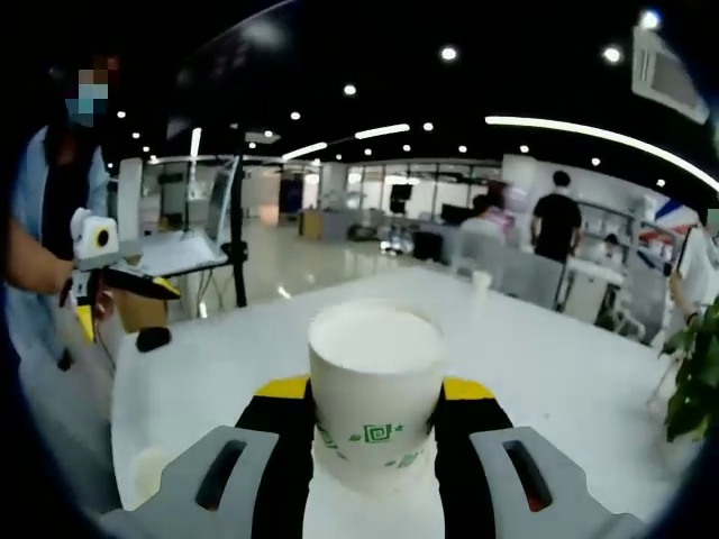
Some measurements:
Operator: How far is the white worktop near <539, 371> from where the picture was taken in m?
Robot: The camera is 0.40 m from the white worktop near <539, 371>.
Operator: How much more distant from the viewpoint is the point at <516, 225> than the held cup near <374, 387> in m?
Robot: The gap is 2.43 m.
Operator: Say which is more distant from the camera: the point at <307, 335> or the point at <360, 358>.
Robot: The point at <307, 335> is further.
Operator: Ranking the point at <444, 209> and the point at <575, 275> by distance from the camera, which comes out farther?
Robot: The point at <444, 209> is further away.
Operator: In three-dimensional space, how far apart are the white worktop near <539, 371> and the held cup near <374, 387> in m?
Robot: Best guess: 0.53 m.
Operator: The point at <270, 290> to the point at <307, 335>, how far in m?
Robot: They're about 2.58 m apart.
